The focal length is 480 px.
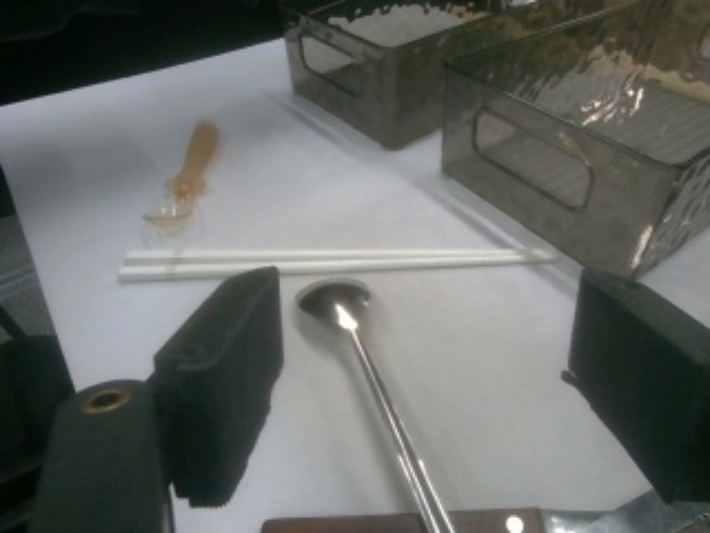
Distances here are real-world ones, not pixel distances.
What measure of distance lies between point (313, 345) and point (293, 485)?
6.8 cm

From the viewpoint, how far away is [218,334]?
0.247ft

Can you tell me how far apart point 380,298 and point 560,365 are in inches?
3.74

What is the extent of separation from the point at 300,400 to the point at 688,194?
20.7 cm

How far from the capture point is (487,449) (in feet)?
0.63

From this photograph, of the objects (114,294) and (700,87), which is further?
(700,87)

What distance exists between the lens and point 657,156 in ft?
1.10

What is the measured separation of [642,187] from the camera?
8.29 inches

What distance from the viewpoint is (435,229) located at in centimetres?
29.5

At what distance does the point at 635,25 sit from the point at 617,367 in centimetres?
40.8

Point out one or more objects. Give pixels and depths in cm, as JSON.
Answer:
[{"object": "metal spoon", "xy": [336, 307], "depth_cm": 24.5}]

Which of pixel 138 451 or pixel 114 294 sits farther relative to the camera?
pixel 114 294

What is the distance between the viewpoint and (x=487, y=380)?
0.710ft

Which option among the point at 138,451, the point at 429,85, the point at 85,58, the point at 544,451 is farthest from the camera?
the point at 85,58

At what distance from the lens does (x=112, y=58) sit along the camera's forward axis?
1.06 m

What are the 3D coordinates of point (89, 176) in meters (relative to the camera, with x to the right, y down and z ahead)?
(-0.192, -0.065, 0.360)

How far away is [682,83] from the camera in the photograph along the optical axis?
0.41 metres

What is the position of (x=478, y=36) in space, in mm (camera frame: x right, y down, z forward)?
(91, -169, 349)
